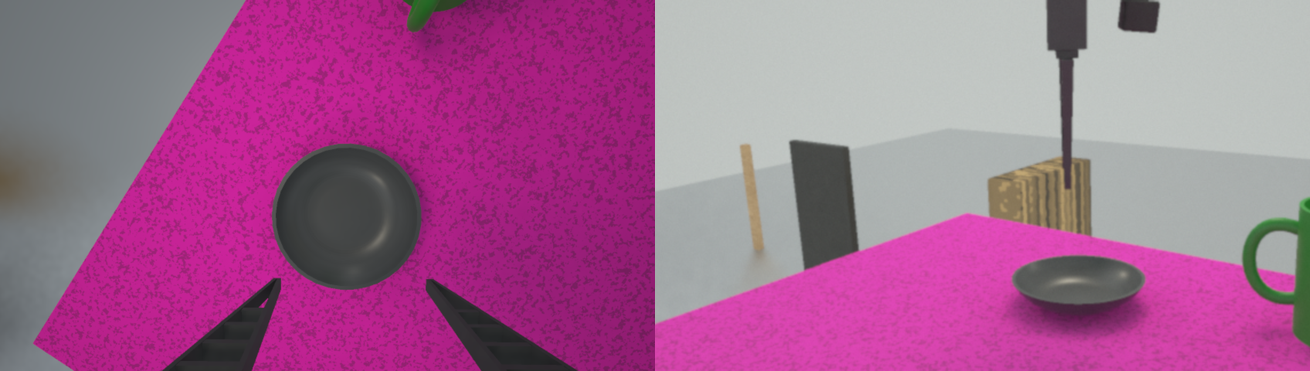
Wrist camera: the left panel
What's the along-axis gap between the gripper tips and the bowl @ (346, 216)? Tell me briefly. Roughly 10.3 cm ahead of the tips.
